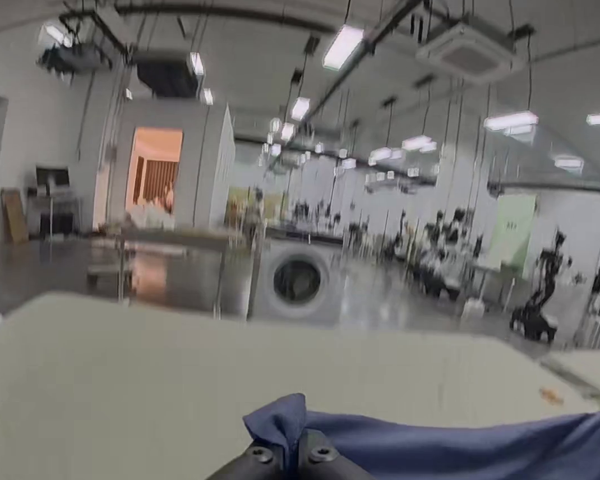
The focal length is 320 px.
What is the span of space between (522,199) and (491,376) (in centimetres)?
538.9

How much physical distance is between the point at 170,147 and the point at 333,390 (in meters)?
7.08

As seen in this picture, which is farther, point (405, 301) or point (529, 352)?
point (405, 301)

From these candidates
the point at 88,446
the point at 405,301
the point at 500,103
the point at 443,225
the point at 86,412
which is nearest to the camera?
the point at 88,446

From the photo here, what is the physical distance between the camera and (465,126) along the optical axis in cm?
689.6

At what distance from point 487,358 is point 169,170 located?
276.92 inches

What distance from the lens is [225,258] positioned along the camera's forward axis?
2.34 meters

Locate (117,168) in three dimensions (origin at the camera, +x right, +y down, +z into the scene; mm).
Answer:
(-3974, -1720, 6238)

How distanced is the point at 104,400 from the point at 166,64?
19.941ft

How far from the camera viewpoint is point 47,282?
8.434 ft

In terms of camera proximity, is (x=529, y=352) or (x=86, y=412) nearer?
(x=86, y=412)

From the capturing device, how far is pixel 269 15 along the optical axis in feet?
13.12

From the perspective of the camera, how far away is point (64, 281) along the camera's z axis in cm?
268.8

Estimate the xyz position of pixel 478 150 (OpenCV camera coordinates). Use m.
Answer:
(4.374, -2.361, 6.996)

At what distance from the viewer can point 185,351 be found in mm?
757

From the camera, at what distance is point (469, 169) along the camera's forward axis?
7018 millimetres

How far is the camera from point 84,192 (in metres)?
5.48

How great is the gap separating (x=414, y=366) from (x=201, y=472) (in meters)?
0.74

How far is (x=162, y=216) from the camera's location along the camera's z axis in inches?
85.09

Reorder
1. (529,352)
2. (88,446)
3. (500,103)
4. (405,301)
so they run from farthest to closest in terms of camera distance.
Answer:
(500,103) → (405,301) → (529,352) → (88,446)

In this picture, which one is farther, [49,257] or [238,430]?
[49,257]

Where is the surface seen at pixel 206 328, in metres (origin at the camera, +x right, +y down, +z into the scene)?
(-0.291, 0.271, 0.930)

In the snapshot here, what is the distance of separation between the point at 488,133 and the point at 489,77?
4189 millimetres
